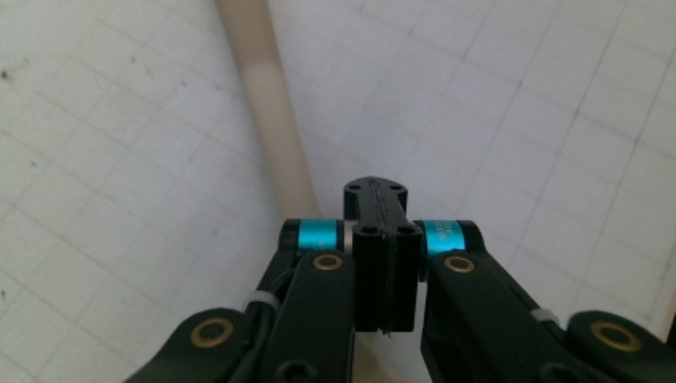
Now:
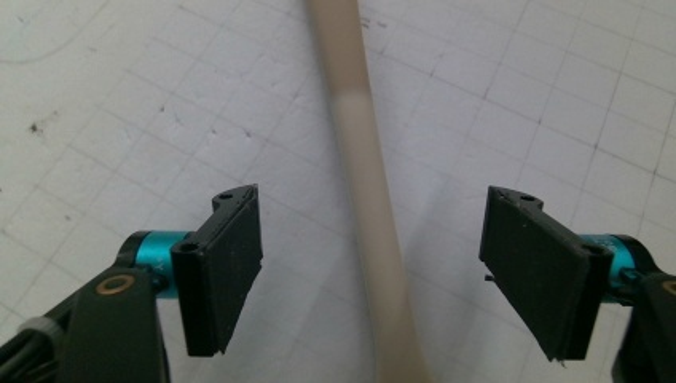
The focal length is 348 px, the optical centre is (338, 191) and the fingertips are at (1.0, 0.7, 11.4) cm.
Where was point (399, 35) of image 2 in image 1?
out of view
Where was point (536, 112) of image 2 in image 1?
[517, 75]
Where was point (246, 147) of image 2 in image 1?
[215, 101]
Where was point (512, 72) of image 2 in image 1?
[495, 32]
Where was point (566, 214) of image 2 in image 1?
[539, 180]
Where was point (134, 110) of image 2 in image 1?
[105, 61]
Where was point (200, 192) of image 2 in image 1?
[166, 143]
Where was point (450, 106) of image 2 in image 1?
[427, 65]
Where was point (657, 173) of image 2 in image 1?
[640, 140]
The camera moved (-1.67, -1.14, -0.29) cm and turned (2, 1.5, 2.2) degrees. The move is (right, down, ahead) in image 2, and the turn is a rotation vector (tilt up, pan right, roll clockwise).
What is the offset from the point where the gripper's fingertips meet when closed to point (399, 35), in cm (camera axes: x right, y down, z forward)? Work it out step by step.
Same point in image 1: out of view, so can't triangulate
Depth by eye ≈ 15.5 cm
Right of the camera = (x - centre x) × depth / focal length = (399 - 338) × 15.5 / 348 = 2.7 cm
Down from the camera = (y - centre y) × depth / focal length = (35 - 191) × 15.5 / 348 = -6.9 cm
Offset = (right, down, depth) - fingertips = (2.7, -6.9, 15.5) - (1.0, 0.7, 11.4) = (1.7, -7.6, 4.1) cm
Is that point where the fingertips would close? no
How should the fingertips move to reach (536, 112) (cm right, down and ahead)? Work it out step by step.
Same point in image 1: (517, 75)
Lens distortion: small
With the camera's turn undone = (517, 75) rotated by (-2, -1.5, -2.2) degrees = (500, 83)
Parallax in x = 500 - 536 = -36 px
Pixels from centre = 500 - 338 = 162 px
Depth = (focal length × move right - pixels from centre × move ahead) / parallax = (348 × (-1.67) - 162 × (-0.29)) / (-36) = (-581.16 - (-46.98)) / (-36) = -534.18 / (-36) = 14.8 cm
Right of the camera = (x - centre x) × depth / focal length = (536 - 338) × 14.8 / 348 = 8.4 cm
Down from the camera = (y - centre y) × depth / focal length = (112 - 191) × 14.8 / 348 = -3.4 cm
Offset = (right, down, depth) - fingertips = (8.4, -3.4, 14.8) - (1.0, 0.7, 11.4) = (7.4, -4.1, 3.4) cm
Is that point where the fingertips would close? no
